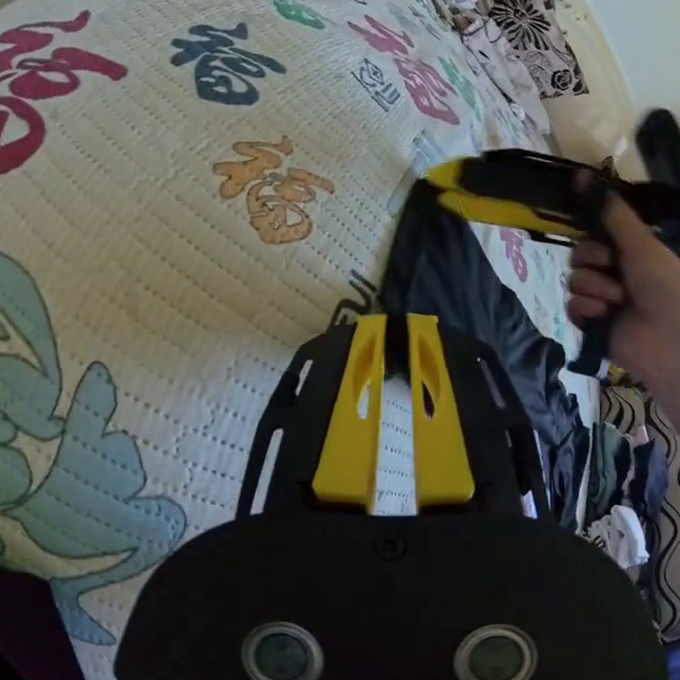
the point at column 592, row 129 depth estimate: 1178mm
the point at column 551, row 530 camera distance: 44mm
depth margin the point at column 546, row 342 over the point at column 412, row 151: 134mm
farther item, the point at column 148, row 318 vs the point at column 371, row 83: The point at column 371, row 83
the point at column 293, row 281 z distance from camera: 192mm
Euclidean distance the point at column 551, row 530 to the point at column 546, row 342: 494mm
